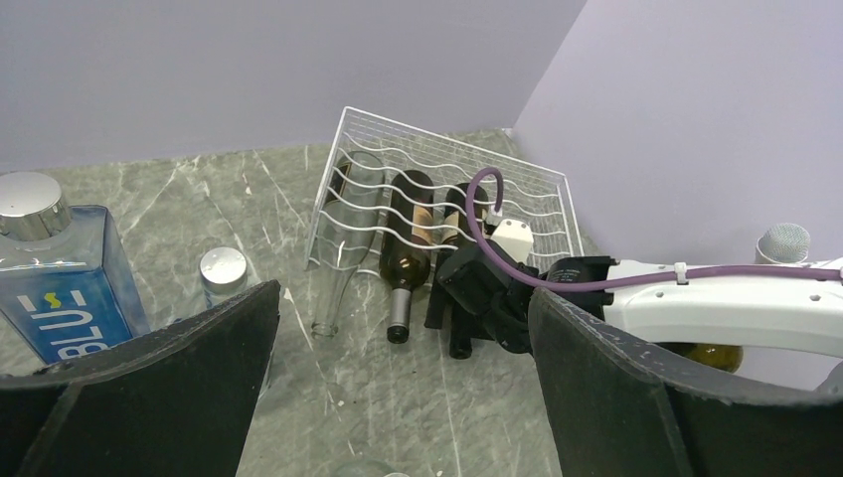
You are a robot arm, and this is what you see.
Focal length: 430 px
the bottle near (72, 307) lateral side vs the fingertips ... left
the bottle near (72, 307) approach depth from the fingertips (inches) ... 2
